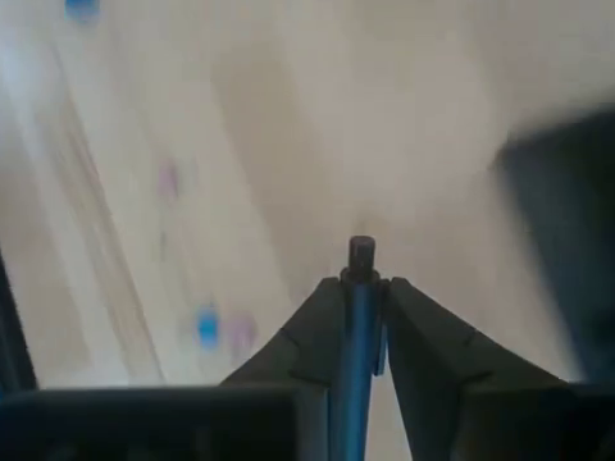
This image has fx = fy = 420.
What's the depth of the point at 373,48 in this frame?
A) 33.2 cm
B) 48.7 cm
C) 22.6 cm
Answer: C
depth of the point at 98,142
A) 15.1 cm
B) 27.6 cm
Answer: B
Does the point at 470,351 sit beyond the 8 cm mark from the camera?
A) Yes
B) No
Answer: B
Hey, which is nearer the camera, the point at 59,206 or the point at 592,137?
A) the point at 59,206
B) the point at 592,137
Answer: B
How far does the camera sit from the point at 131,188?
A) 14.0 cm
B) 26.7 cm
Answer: B
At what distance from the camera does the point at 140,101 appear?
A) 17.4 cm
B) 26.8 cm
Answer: B
